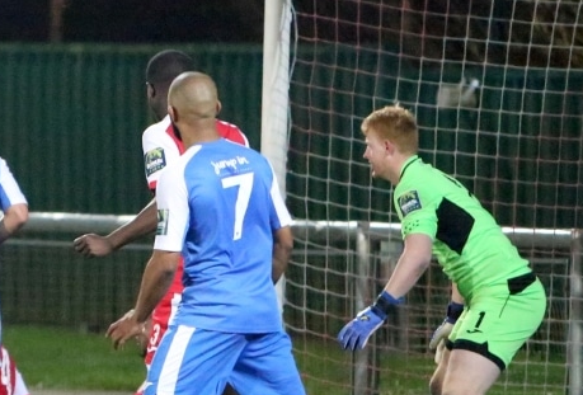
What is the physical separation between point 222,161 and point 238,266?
381mm

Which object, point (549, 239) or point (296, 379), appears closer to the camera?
point (296, 379)

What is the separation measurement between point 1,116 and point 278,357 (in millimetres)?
28810

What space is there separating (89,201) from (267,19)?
898 inches

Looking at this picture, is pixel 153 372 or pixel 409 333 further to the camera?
pixel 409 333

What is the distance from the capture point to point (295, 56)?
20.7m

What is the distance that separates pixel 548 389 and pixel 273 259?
714 centimetres

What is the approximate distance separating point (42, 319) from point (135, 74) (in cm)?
1495

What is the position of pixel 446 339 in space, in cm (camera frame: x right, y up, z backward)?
(70, -64, -1808)

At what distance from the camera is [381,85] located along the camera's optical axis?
35.4m

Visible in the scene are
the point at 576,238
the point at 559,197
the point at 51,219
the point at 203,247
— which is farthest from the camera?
the point at 559,197

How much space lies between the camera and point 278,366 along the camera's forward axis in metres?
14.8

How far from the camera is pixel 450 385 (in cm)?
1741

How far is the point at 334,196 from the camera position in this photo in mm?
27267

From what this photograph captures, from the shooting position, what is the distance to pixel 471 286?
57.5ft

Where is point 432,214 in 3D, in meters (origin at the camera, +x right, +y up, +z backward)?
(0.60, -0.07, -16.91)

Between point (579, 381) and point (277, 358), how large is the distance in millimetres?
7129

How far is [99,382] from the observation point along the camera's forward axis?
26.5 m

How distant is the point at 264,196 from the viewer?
14.7 metres

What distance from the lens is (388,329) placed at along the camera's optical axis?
22.5 meters

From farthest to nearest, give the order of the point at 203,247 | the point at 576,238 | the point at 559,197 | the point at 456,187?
1. the point at 559,197
2. the point at 576,238
3. the point at 456,187
4. the point at 203,247

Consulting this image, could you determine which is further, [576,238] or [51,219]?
[51,219]

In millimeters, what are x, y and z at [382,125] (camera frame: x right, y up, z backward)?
(395, 312, -17221)
